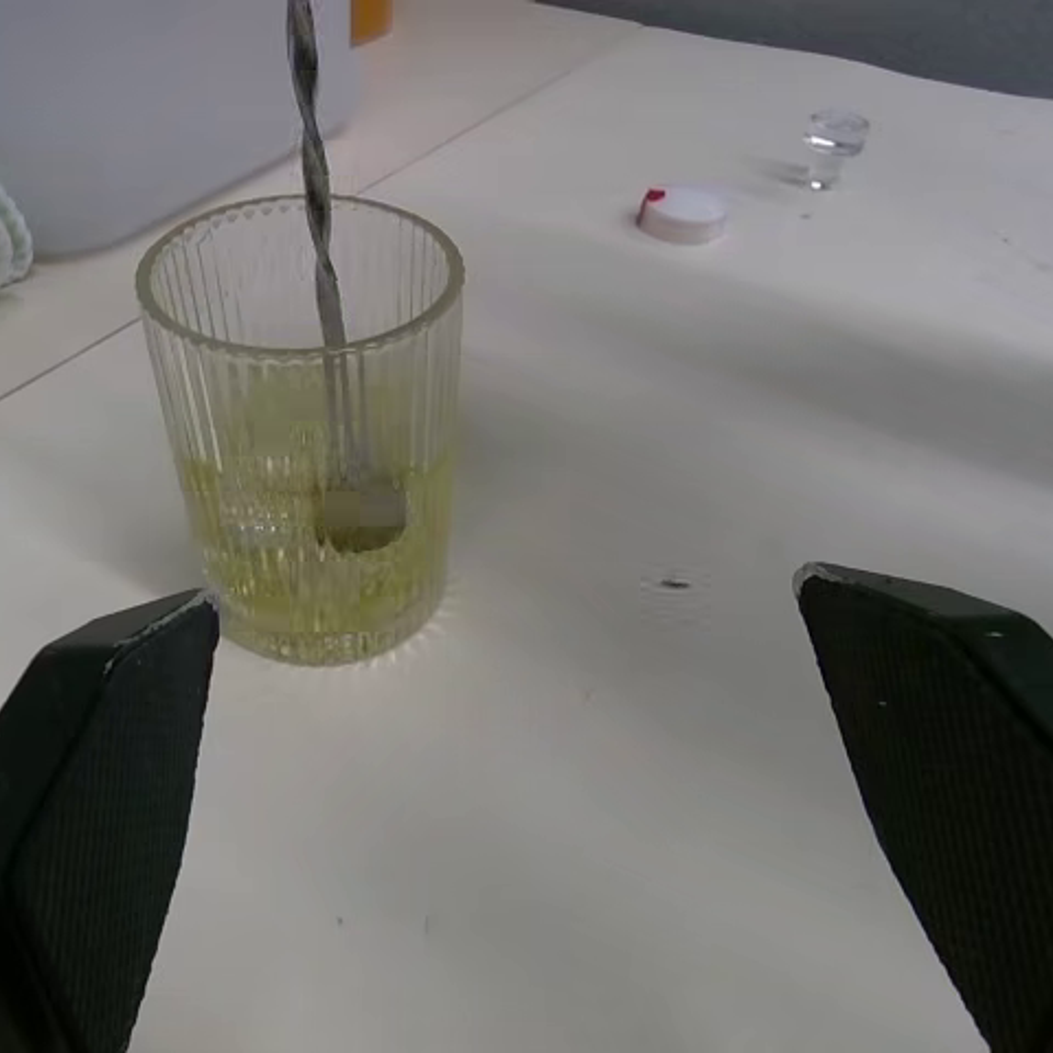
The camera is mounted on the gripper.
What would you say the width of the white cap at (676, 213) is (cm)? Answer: 4cm
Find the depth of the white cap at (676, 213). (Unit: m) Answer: 0.38m
